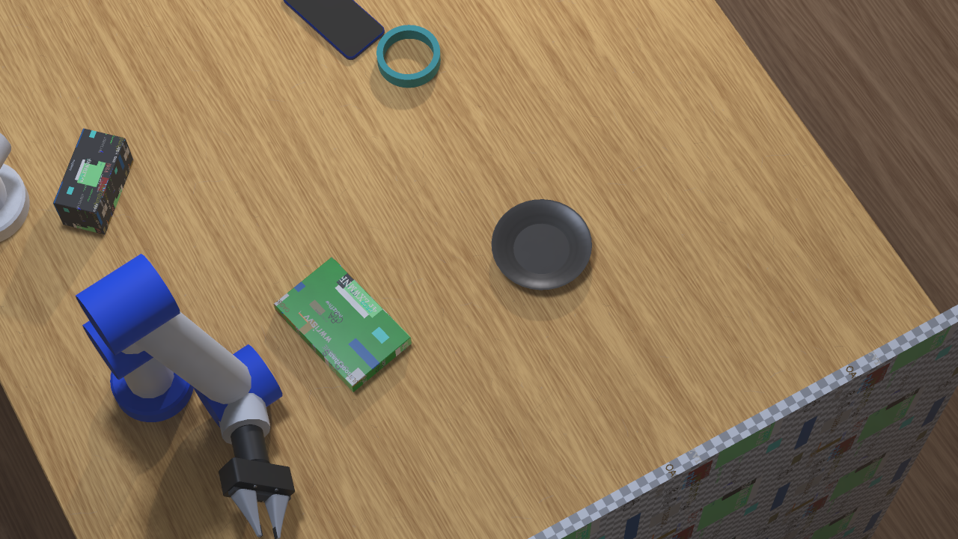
farther from lens, pixel (379,30) or pixel (37,507) = pixel (37,507)
the box at (343,324) observed depth (feet) = 9.0
depth to the plate at (541,244) (feet) = 9.2
pixel (554,324) depth (feet) = 9.0
more remote of pixel (558,221) and pixel (145,275) = pixel (558,221)
estimated depth of pixel (332,40) (feet) = 9.7
